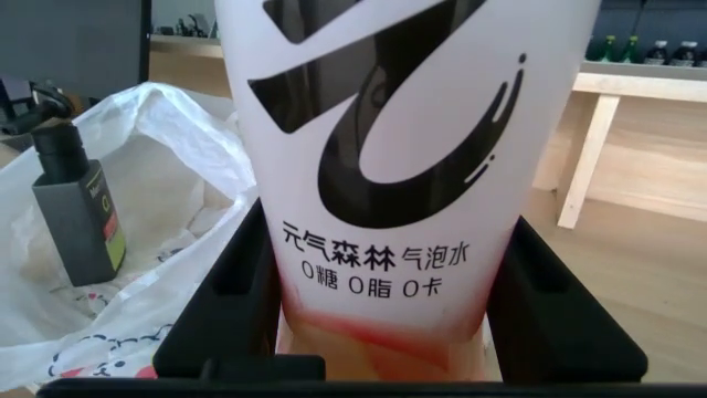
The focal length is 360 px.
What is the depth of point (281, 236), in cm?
7.6
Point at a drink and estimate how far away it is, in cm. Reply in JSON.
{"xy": [389, 90], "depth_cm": 5.0}
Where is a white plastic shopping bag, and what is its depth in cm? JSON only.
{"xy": [86, 331], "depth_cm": 23.5}
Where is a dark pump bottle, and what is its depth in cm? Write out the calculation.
Location: (72, 194)
Edges: (50, 128), (101, 281)
Size in the image = √((101 − 50)² + (281 − 128)²) = 161 px
True size ≈ 13.8 cm
Distance = focal length × true size / size in the image = 360 × 13.8 / 161 = 30.9 cm
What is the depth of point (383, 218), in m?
0.062
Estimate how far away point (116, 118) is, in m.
0.384
